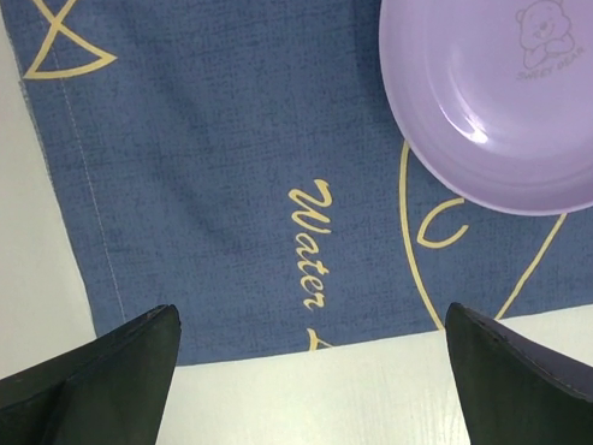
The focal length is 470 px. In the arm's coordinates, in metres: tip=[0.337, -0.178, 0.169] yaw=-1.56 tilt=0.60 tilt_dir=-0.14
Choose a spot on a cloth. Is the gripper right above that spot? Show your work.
Cloth: at (238, 183)
Where the gripper would land: (289, 222)
Gap right in the image ≈ -0.030 m
Gap up in the image ≈ 0.024 m
Image right, in the arm's axes = (cos(yaw), sin(yaw)) = (cos(-1.56), sin(-1.56)) = (0.011, -1.000)
Image up, in the arm's axes = (-sin(yaw), cos(yaw)) = (1.000, 0.011)
Move = gap right × image right + gap up × image up = -0.030 × (0.011, -1.000) + 0.024 × (1.000, 0.011) = (0.024, 0.030) m
New position = tip + move = (0.337, -0.178) + (0.024, 0.030) = (0.361, -0.148) m
Distance to move = √(0.024² + 0.030²) = 0.038 m
Lined up (within 0.02 m)? 0.038 ≥ 0.02, so no
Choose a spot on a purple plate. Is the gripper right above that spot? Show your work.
Purple plate: at (535, 81)
Where the gripper would land: (289, 222)
Gap right in the image ≈ 0.146 m
Gap up in the image ≈ 0.081 m
Image right, in the arm's axes = (cos(yaw), sin(yaw)) = (cos(-1.56), sin(-1.56)) = (0.011, -1.000)
Image up, in the arm's axes = (-sin(yaw), cos(yaw)) = (1.000, 0.011)
Move = gap right × image right + gap up × image up = 0.146 × (0.011, -1.000) + 0.081 × (1.000, 0.011) = (0.083, -0.145) m
New position = tip + move = (0.337, -0.178) + (0.083, -0.145) = (0.420, -0.323) m
Distance to move = √(0.083² + (-0.145)²) = 0.167 m
Lined up (within 0.02 m)? 0.167 ≥ 0.02, so no
